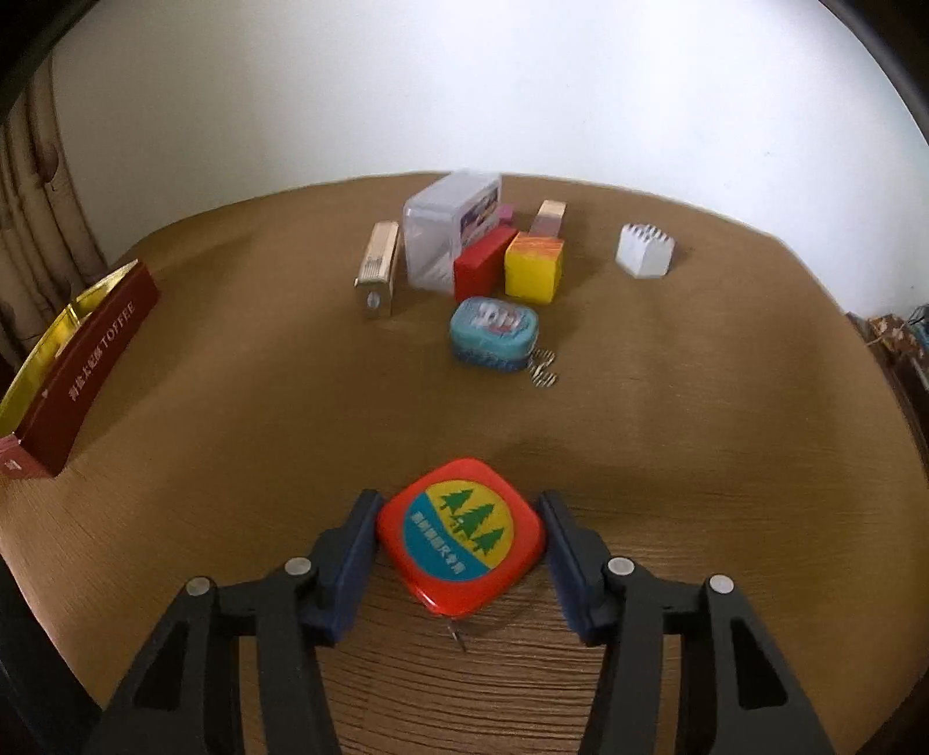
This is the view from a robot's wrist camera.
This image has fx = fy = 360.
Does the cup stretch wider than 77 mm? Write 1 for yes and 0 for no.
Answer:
no cup visible
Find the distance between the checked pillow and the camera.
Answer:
no checked pillow in this image
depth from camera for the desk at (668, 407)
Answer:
156 mm
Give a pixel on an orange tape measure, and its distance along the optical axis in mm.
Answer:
(462, 532), 98 mm
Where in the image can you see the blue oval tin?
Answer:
(495, 333)
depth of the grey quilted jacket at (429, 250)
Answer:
no grey quilted jacket in view
